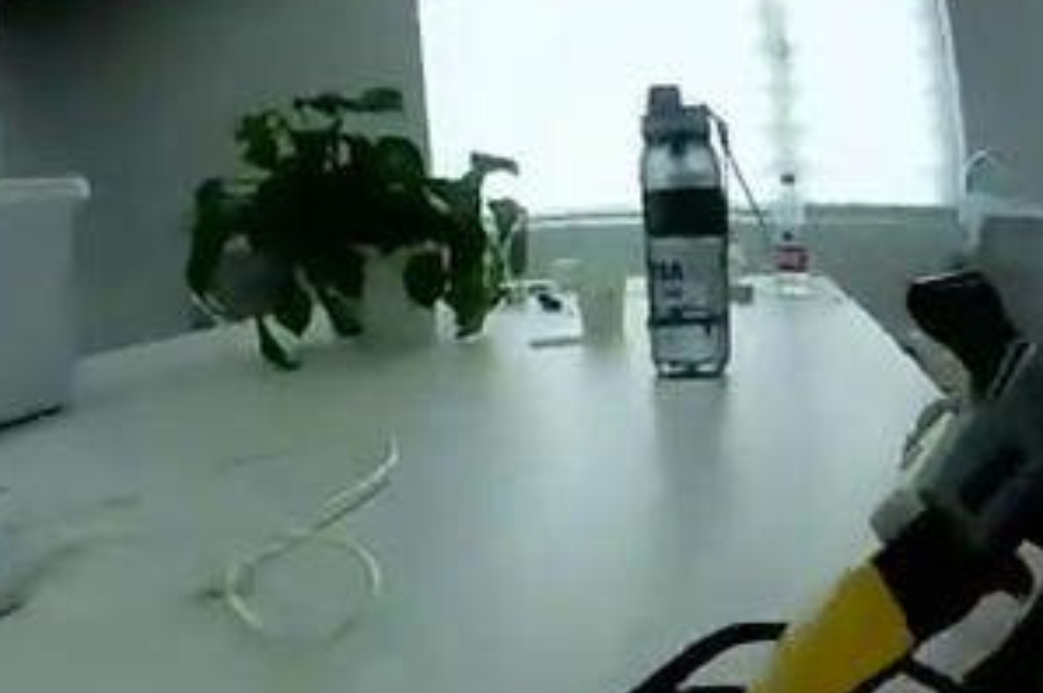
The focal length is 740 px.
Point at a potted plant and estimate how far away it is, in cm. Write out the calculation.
Location: (327, 208)
Opposite edges: (189, 249), (482, 201)
Span in the image = sqrt((482 - 189)**2 + (249 - 201)**2) = 297 px
True span ~ 34.8 cm
Distance = focal length * true span / span in the image = 740 * 34.8 / 297 = 86.7 cm
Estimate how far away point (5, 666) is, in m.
0.234
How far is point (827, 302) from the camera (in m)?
1.029
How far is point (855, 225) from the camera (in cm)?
190.9
